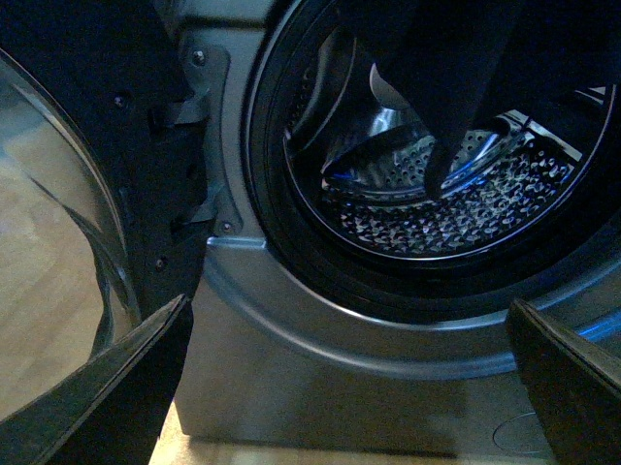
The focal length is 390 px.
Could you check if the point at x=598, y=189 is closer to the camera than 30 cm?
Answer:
No
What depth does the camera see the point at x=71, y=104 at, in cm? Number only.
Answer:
19.6
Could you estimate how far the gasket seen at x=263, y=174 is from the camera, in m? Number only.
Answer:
0.337
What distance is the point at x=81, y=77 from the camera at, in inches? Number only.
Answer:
7.8
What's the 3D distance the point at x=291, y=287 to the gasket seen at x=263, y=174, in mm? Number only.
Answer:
126
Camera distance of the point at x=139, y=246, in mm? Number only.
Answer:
266
